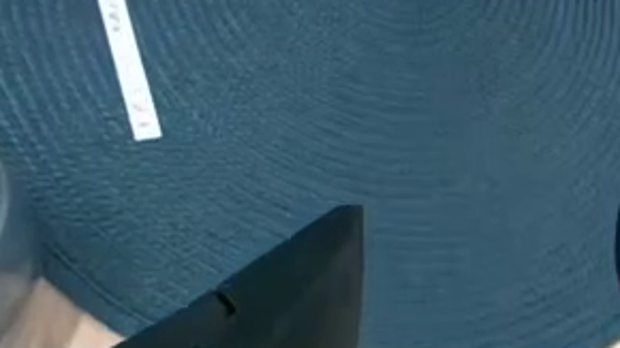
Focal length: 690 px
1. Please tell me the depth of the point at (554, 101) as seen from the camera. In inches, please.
About 11.6 inches.
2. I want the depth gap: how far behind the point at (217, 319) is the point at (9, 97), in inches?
That's about 7.7 inches.
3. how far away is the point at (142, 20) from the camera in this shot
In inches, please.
About 11.1 inches.
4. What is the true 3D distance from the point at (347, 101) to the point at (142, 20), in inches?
Just about 3.4 inches.
